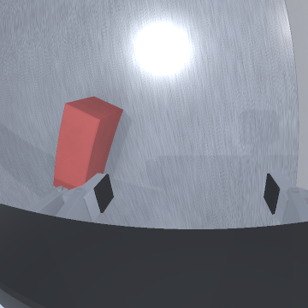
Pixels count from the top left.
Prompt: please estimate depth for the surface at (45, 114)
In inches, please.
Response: I'd estimate 9.9 inches.

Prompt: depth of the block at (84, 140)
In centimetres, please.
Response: 18.0 centimetres from the camera.

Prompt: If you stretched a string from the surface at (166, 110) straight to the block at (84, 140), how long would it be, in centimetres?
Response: 9.1 centimetres or so.

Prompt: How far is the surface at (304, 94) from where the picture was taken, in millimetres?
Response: Estimated at 534 millimetres.

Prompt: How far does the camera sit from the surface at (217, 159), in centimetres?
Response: It's 21.8 centimetres away.

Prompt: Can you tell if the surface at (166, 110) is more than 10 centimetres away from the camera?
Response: Yes

